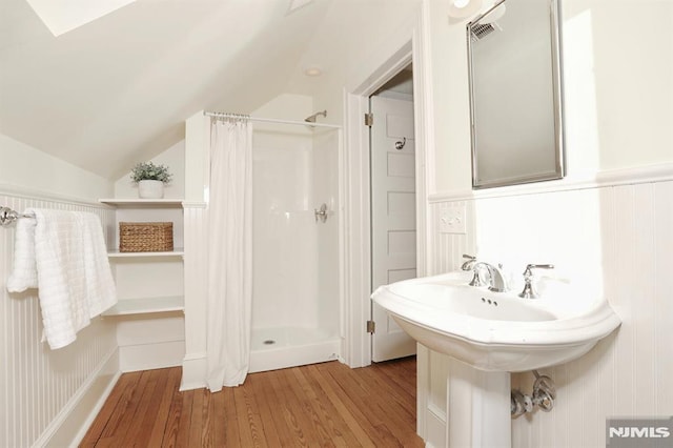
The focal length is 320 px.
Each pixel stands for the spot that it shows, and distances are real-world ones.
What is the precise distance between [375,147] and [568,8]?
1499 millimetres

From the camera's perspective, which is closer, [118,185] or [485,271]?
[485,271]

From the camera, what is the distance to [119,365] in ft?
7.46

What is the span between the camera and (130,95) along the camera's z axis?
1.45 metres

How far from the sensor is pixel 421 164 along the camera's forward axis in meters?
1.58

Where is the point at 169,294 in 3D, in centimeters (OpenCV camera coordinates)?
(-127, 54, 244)

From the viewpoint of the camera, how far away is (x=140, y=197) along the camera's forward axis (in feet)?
7.14

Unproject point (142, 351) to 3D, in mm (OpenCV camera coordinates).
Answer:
(-1409, 928, 2334)

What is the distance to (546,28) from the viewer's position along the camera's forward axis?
1016mm

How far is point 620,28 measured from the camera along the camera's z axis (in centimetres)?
84

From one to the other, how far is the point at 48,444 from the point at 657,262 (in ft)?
7.09

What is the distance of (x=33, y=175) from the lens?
4.26ft

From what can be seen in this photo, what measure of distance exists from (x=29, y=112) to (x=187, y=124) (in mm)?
996

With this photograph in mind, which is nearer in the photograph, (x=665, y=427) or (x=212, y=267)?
(x=665, y=427)

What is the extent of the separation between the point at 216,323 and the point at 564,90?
2086mm

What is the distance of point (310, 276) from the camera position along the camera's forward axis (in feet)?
9.87

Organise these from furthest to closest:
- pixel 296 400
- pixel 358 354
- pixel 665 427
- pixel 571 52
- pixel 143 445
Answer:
pixel 358 354 > pixel 296 400 > pixel 143 445 > pixel 571 52 > pixel 665 427

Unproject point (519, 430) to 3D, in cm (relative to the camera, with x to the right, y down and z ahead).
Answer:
(64, 73, 113)

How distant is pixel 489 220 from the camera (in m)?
1.21

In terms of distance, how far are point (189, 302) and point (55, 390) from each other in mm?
741

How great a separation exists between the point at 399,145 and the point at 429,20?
1.06 metres

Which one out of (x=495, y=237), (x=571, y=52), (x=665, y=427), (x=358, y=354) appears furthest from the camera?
(x=358, y=354)

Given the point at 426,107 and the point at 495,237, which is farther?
the point at 426,107
